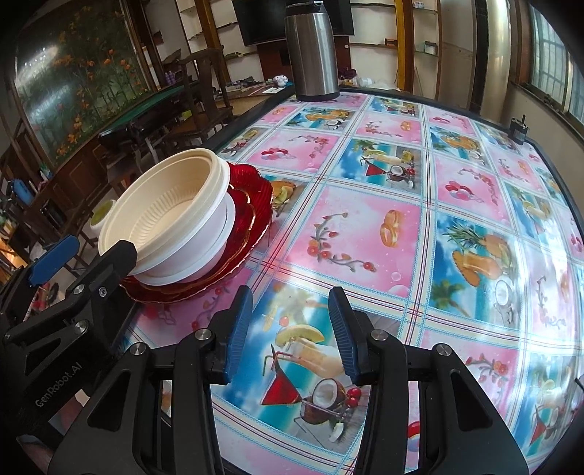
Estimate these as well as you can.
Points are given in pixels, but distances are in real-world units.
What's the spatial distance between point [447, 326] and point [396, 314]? roughly 0.053 m
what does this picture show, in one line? A robot gripper's view of a table with a colourful food-print cloth and some stacked bowls and dishes at the left.
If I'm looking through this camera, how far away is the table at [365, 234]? roughly 0.230 m
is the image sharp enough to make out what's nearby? Yes, the nearby objects are in clear focus, with bright daylight coming from the window side.
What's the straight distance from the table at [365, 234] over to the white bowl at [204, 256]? roughly 0.161 m
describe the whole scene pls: A black gripper reaches over a table covered with a colourful patchwork-style cloth printed with fruit and other food. On the left, a stack of white and cream bowls sits tilted in a dark red dish. Behind the table are a tall metallic container, wooden chairs and windows.
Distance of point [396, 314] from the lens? roughly 0.172 m
